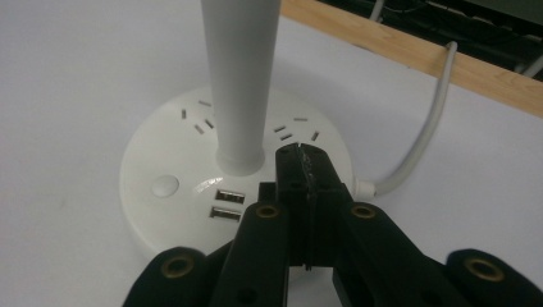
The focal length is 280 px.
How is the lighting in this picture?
Rather dim and muted
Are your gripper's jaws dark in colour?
Yes, the gripper's jaws are black.
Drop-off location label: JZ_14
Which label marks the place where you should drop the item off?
The drop-off location is labelled JZ_14.
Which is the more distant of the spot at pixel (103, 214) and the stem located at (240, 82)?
The spot at pixel (103, 214).
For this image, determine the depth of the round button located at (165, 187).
Roughly 12.7 cm.
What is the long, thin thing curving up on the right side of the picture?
A white cable
